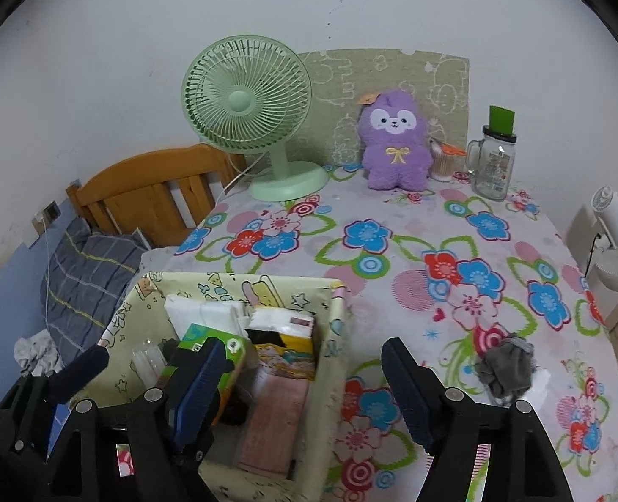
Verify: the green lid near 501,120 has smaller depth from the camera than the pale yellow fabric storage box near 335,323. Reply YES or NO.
NO
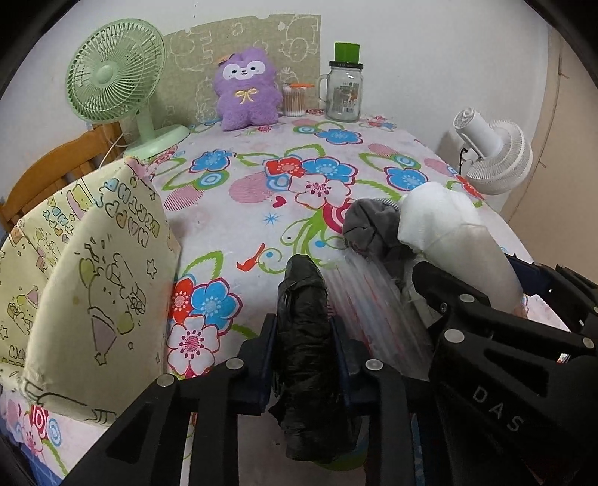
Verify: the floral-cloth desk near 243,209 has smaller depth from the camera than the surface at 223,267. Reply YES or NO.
NO
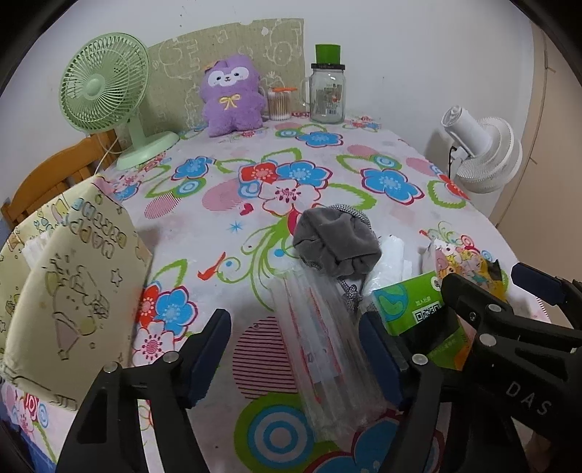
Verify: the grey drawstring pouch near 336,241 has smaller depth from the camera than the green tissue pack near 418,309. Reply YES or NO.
NO
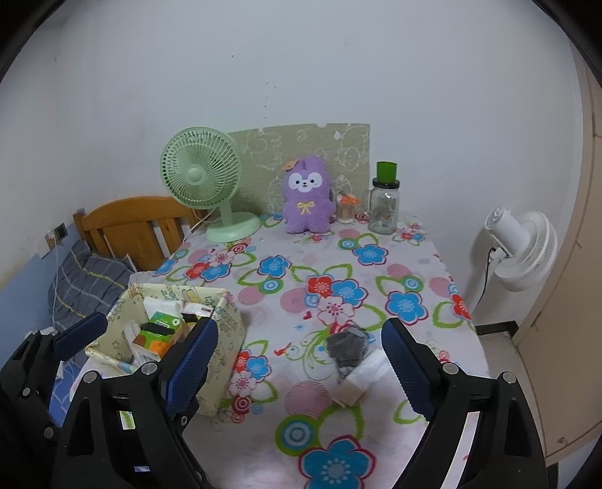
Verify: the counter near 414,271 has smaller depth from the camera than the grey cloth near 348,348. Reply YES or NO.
NO
